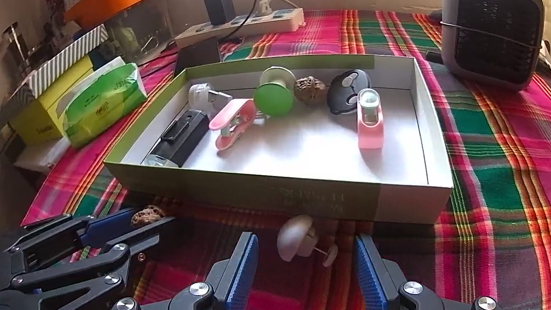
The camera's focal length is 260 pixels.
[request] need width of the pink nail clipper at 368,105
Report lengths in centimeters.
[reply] 1.7 centimeters
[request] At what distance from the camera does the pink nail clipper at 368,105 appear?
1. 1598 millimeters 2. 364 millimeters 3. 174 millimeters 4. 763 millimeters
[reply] 3.
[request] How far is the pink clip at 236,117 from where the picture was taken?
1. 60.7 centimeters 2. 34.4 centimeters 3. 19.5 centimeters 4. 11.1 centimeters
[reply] 3.
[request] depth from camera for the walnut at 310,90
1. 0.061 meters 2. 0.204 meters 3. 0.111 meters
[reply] 2.
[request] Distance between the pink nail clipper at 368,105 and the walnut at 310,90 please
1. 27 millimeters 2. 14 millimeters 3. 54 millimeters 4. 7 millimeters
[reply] 3.
